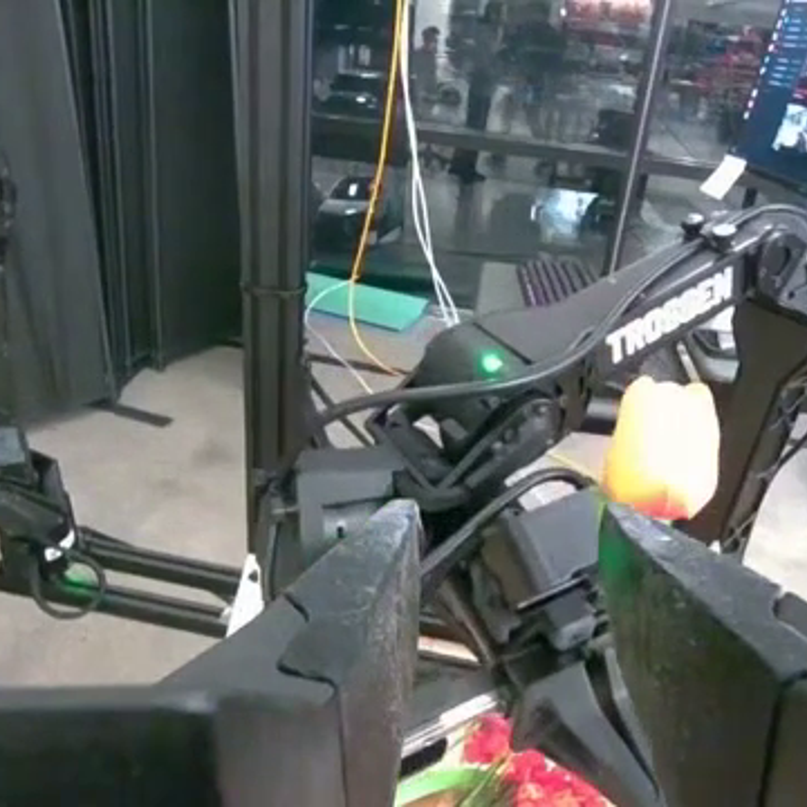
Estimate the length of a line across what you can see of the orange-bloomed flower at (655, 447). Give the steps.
Actual size ≈ 3.7 cm
Opposite edges: (610, 442), (719, 455)
Apparent size = √((719 − 610)² + (455 − 442)²) = 110 px
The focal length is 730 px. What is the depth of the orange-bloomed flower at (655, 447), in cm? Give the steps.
Depth = focal length × actual size ÷ apparent size = 730 × 3.7 ÷ 110 = 24.6 cm
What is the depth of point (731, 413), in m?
0.520
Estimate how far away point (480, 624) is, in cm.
33.8
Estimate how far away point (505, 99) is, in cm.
333.4
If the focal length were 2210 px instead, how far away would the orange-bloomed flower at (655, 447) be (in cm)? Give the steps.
Depth = focal length × actual size ÷ apparent size = 2210 × 3.7 ÷ 110 = 74.3 cm
